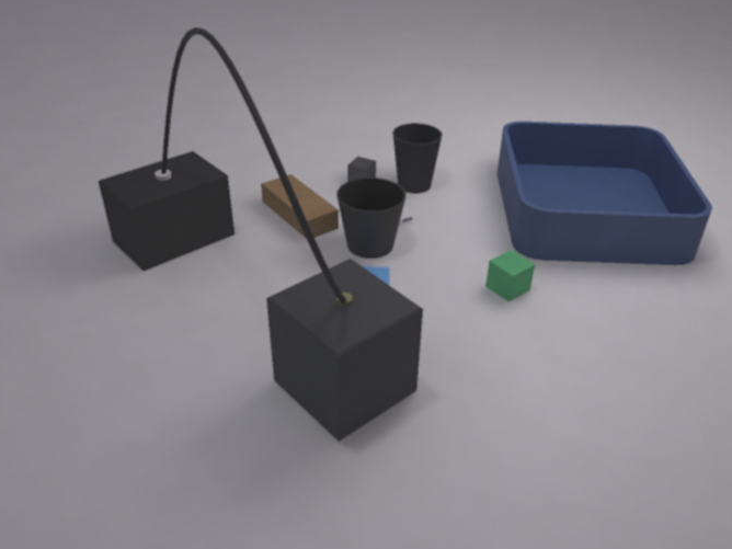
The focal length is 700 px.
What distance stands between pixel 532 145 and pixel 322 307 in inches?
22.72

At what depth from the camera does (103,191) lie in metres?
0.86

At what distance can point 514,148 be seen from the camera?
1.08 meters

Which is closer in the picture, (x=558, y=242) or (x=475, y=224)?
(x=558, y=242)

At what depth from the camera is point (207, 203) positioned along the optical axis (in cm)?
87.5

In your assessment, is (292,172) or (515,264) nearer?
(515,264)

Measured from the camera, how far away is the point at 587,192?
1.03 meters

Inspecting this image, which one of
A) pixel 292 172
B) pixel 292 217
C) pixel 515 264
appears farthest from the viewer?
pixel 292 172

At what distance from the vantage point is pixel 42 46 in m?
1.49

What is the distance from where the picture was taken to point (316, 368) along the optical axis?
62.6cm

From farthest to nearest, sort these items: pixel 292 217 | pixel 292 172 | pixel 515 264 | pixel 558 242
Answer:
pixel 292 172
pixel 292 217
pixel 558 242
pixel 515 264

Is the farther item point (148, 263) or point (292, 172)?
point (292, 172)

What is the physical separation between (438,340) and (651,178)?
0.51 m

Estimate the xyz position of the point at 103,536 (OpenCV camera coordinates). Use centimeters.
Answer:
(-21.0, 21.0, 57.2)

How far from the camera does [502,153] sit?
102.8cm

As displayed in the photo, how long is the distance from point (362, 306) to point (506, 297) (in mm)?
248

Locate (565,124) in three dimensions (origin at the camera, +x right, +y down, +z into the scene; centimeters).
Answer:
(30.2, -22.7, 105.5)

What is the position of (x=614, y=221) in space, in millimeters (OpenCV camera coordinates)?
(304, -64, 852)

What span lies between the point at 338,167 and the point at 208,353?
0.44 metres

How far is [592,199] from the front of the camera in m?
1.01

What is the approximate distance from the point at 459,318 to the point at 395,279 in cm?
10.1

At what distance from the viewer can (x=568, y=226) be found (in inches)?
33.83

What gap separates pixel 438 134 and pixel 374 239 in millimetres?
227
